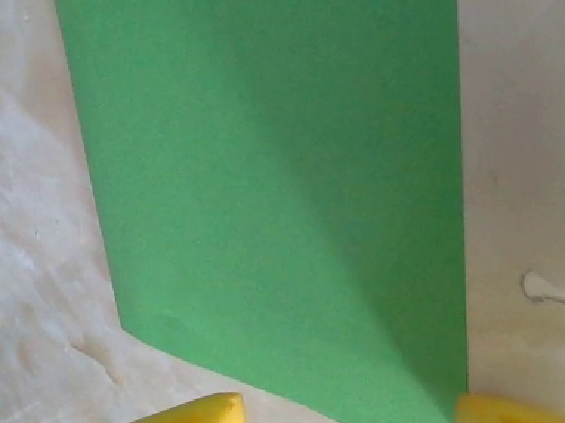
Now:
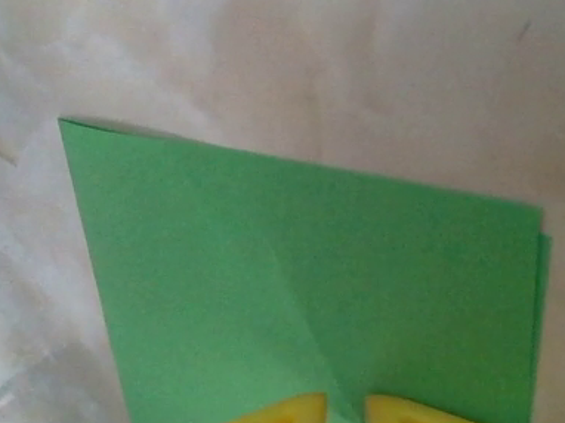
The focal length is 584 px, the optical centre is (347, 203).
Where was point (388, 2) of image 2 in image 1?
out of view
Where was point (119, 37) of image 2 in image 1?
out of view
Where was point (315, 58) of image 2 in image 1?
out of view
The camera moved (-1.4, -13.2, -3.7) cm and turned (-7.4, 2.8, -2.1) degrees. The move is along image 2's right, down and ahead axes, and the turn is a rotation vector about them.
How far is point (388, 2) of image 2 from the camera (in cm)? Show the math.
Same point in image 1: out of view, so can't triangulate
Depth: about 6.4 cm
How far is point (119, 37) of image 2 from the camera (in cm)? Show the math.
Same point in image 1: out of view, so can't triangulate
Depth: about 9.4 cm
